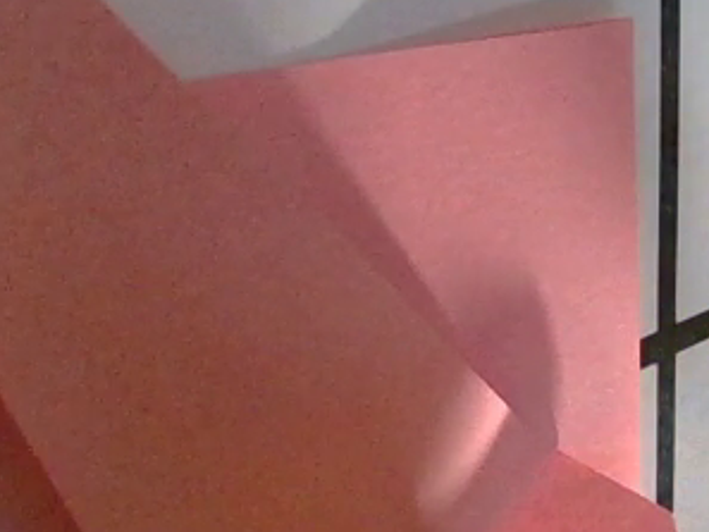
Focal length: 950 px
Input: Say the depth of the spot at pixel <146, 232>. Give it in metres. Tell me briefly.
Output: The spot at pixel <146, 232> sits 0.068 m from the camera.
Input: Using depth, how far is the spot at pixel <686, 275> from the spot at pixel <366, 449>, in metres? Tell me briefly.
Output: The distance from the spot at pixel <686, 275> to the spot at pixel <366, 449> is 0.055 m.
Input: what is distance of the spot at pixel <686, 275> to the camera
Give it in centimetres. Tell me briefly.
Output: From the viewpoint of this photo, the spot at pixel <686, 275> is 11.7 cm away.
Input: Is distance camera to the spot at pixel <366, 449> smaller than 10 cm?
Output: yes
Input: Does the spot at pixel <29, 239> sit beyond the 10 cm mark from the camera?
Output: no
